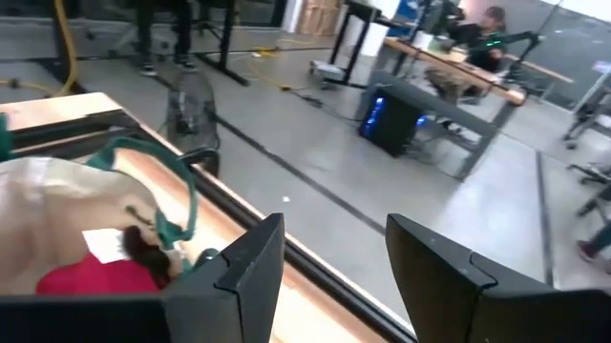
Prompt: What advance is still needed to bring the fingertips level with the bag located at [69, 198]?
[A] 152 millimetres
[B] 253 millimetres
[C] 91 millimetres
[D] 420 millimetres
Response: [A]

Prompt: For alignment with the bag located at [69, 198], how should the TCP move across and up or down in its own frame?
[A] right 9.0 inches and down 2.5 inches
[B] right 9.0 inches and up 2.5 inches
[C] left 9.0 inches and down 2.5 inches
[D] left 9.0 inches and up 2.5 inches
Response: [C]

